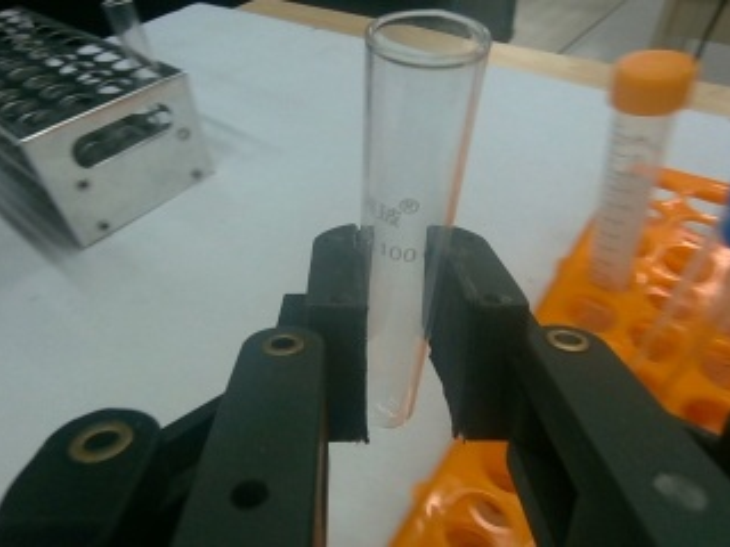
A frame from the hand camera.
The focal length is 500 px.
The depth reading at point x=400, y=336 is nine centimetres.
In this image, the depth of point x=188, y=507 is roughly five centimetres.
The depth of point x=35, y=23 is thirty-eight centimetres.
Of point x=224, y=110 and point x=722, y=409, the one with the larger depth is point x=224, y=110.
